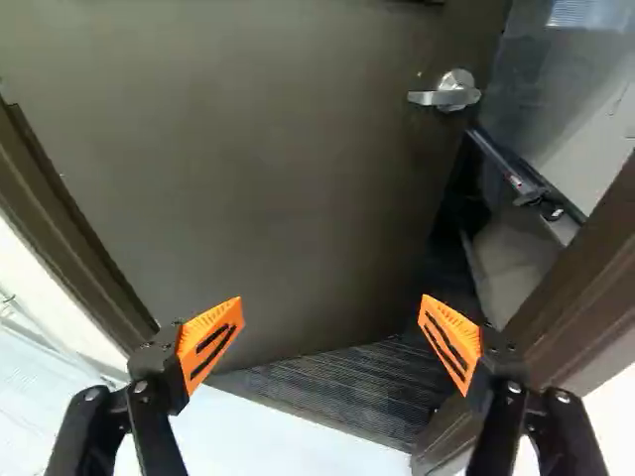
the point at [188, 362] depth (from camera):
12.1 cm
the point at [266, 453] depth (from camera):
82.8 cm
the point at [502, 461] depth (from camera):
7.7 cm
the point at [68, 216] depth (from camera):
52.8 cm
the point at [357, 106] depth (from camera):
51.0 cm
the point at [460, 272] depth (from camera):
148.0 cm
